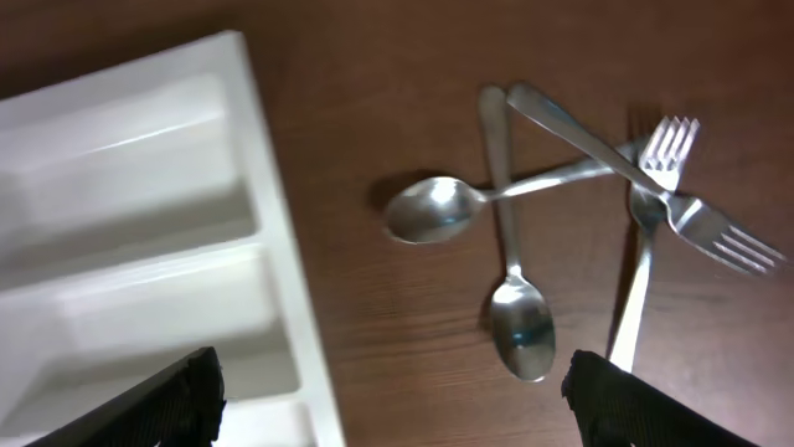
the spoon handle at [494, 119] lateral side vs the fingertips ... Right.
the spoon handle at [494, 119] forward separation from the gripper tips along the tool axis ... 195 mm.
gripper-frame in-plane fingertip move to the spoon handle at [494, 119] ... 65 mm right / 23 mm up.
